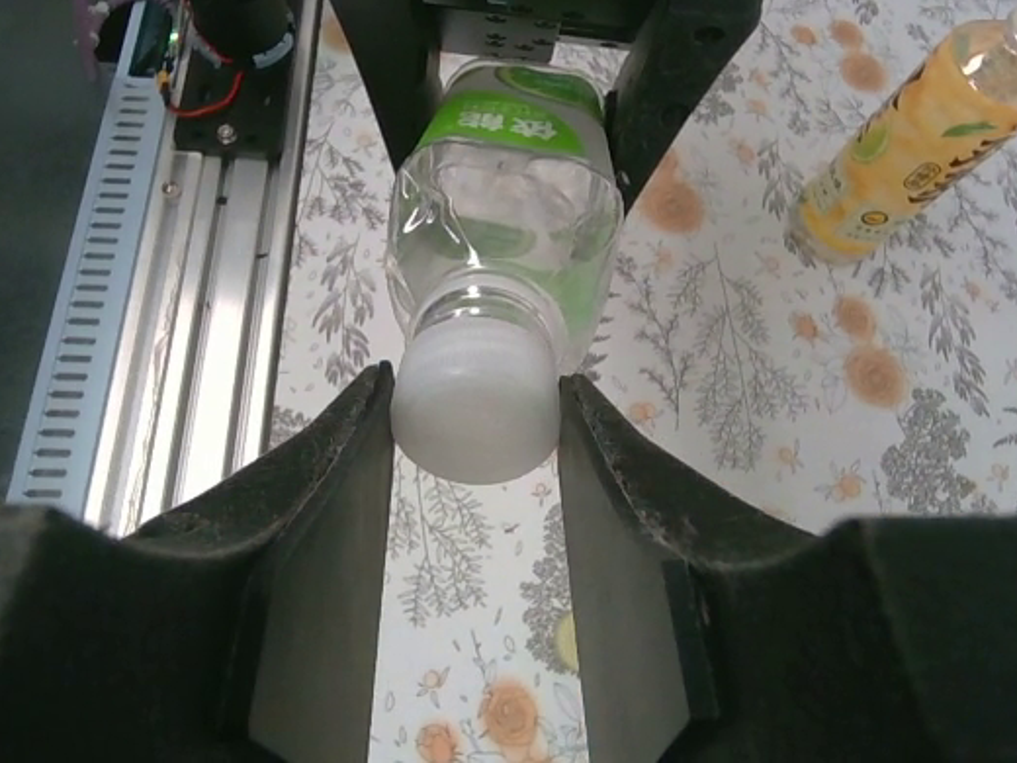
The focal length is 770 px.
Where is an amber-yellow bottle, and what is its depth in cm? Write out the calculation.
Location: (988, 79)
Opposite edges: (904, 84), (980, 161)
Size in pixels = √((980 − 904)² + (161 − 84)²) = 108 px
Actual size ≈ 5.7 cm
Distance = focal length × actual size ÷ size in pixels = 770 × 5.7 ÷ 108 = 40.6 cm
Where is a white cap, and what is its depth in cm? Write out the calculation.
Location: (476, 409)
Opposite edges: (475, 317), (475, 484)
Size in pixels = 484 − 317 = 167 px
Actual size ≈ 3.2 cm
Distance = focal length × actual size ÷ size in pixels = 770 × 3.2 ÷ 167 = 14.8 cm
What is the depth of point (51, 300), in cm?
45.5
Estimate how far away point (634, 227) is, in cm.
52.4
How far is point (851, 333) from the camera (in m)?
0.51
